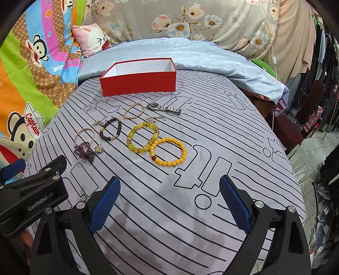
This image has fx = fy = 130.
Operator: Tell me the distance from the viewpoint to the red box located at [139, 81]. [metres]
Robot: 0.339 m
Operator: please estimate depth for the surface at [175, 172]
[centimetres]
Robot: 20.8 cm
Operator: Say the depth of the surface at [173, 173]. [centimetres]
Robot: 20.8 cm
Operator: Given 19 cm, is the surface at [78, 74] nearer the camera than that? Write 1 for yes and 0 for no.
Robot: 0
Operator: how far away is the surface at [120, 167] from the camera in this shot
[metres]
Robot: 0.211 m
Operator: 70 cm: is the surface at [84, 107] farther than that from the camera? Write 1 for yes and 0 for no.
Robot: 0
